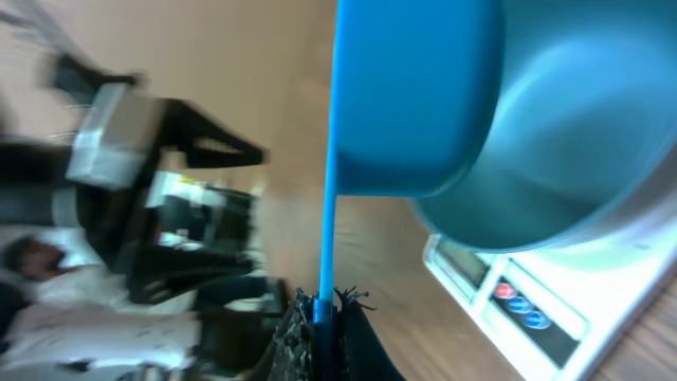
1. How much farther from the viewer is the surface at (434, 251) than the surface at (159, 268)? Reply in plain English.
Something like 12.2 cm.
2. Estimate the camera's range to the surface at (511, 102). Reply in plain English.
Around 25.5 cm.
3. Report the depth value at the surface at (208, 259). Reply in plain English.
Looks like 22.4 cm.
4. depth from camera for the surface at (513, 138)
Reply in plain English.
Approximately 25.6 cm.
5. Say the depth of the surface at (216, 21). Reply in plain English.
The surface at (216, 21) sits about 78.8 cm away.
6. Give me the range from the camera to the surface at (204, 346). Reply in plain English.
46.3 cm from the camera.
7. Taking depth into account, what's the distance between the surface at (216, 21) and the surface at (511, 102)? Reply in plain English.
74.3 cm or so.
